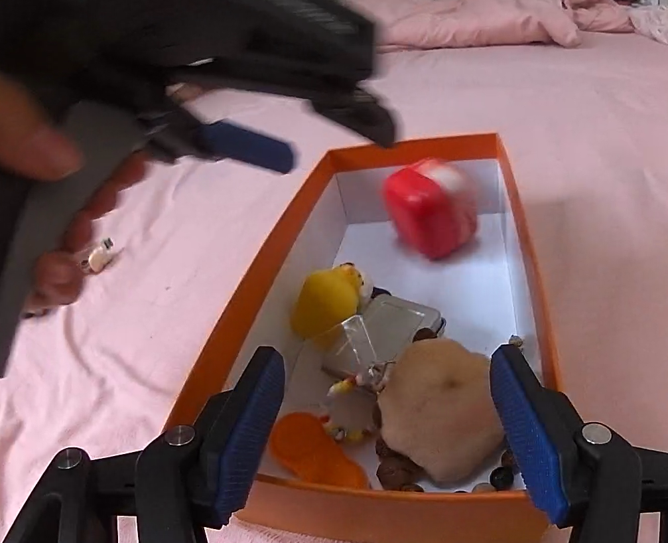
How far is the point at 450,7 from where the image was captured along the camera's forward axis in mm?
919

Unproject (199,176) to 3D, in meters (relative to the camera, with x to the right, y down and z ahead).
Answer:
(-0.173, -0.118, 0.491)

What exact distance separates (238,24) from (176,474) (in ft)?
0.341

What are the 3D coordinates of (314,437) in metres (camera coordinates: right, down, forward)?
(-0.010, 0.073, 0.169)

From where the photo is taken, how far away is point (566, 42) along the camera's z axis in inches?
29.29

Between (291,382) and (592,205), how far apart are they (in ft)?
0.837

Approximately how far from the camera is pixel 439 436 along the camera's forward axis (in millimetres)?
138

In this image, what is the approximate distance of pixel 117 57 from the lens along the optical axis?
3.31 inches

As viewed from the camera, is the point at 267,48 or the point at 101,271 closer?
the point at 267,48

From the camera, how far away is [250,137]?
19.7 cm

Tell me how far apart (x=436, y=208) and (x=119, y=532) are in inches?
10.12

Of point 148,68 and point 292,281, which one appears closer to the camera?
point 148,68

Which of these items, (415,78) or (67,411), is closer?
(67,411)

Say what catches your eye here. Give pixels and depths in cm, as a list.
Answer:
- silver tin (397,322): 20.2 cm
- orange box (281,235): 22.4 cm
- yellow duck (328,302): 20.5 cm

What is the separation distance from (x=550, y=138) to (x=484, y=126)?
0.084 metres

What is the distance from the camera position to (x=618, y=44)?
0.753m

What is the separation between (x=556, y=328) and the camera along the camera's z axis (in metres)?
0.194

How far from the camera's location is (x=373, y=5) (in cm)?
100.6
